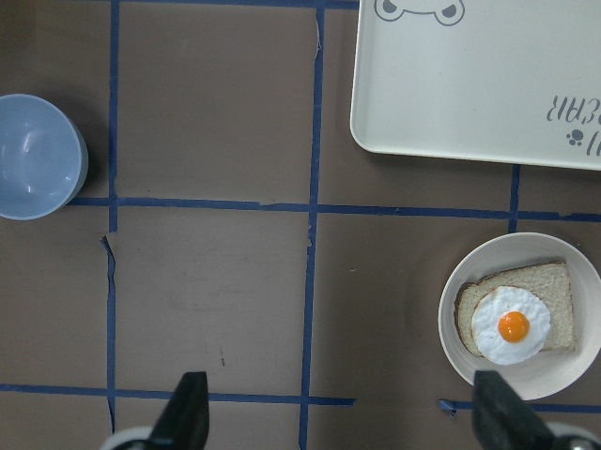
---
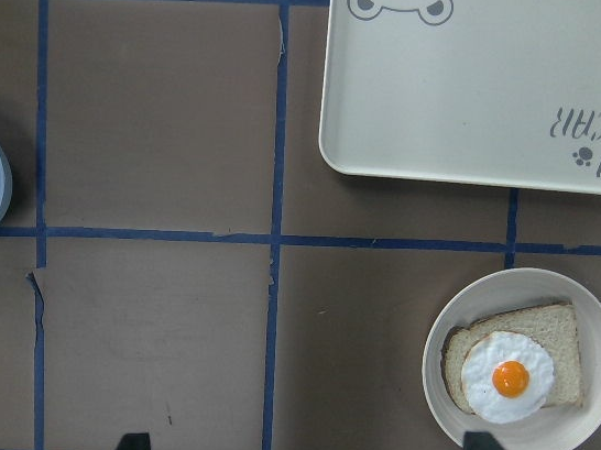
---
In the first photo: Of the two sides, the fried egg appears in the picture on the right.
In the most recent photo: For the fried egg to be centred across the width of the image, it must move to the left.
